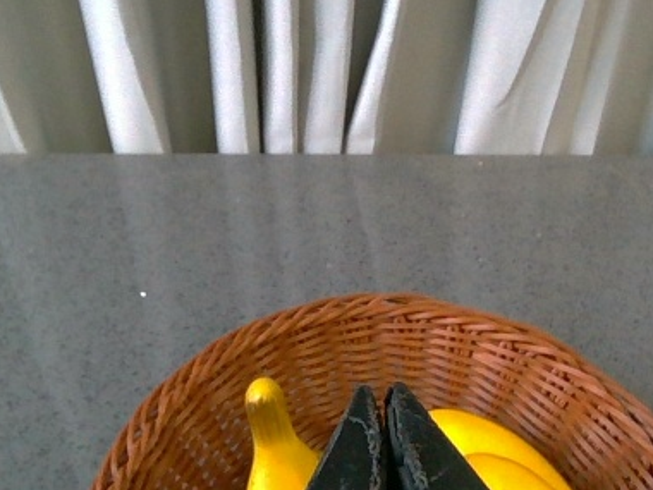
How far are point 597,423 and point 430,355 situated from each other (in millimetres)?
84

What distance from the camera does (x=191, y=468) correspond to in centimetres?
30.1

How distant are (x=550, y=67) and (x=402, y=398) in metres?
0.52

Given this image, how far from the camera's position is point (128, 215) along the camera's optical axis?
1.781 ft

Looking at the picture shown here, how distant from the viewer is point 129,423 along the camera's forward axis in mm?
289

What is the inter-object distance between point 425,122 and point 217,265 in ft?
0.82

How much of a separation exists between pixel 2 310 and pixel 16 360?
53mm

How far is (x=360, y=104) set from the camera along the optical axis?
589 mm

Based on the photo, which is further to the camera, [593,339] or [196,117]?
[196,117]

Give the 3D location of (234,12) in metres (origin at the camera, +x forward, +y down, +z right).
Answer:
(0.542, -0.184, -0.073)

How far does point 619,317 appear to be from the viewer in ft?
1.45

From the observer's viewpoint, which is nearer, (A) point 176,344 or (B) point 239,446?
(B) point 239,446

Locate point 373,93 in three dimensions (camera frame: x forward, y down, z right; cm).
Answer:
(57.9, -12.8, 4.0)

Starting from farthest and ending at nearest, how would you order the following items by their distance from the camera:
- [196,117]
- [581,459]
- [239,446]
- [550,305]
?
[196,117]
[550,305]
[239,446]
[581,459]

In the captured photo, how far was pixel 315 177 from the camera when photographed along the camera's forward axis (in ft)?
1.94

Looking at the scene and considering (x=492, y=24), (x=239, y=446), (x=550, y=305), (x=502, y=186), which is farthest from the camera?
(x=502, y=186)

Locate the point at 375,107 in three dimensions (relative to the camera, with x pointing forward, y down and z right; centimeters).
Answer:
(58.8, -11.8, 4.2)

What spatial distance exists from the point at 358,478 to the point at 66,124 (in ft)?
2.11

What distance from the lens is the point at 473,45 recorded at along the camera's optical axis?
0.56m

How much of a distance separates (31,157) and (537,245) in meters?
0.45

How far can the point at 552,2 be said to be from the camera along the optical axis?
0.52 m

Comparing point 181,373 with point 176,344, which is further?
point 176,344

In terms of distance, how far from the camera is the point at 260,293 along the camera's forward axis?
1.520 feet
